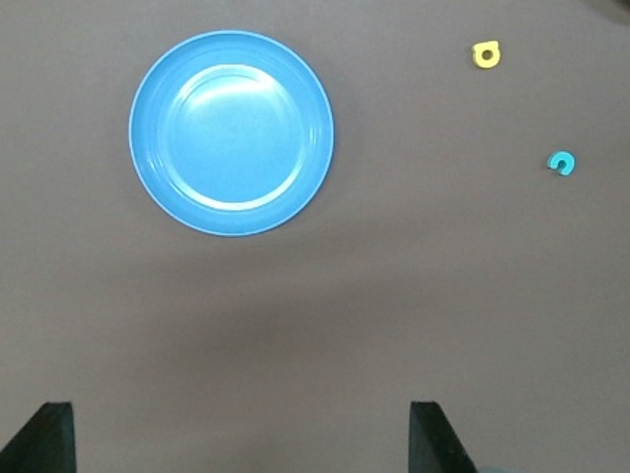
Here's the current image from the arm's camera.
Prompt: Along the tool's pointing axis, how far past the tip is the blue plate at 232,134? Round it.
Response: 0.41 m

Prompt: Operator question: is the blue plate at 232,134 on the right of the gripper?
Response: nope

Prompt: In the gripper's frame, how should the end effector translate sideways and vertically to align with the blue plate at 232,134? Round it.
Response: left: 0.04 m / up: 0.09 m

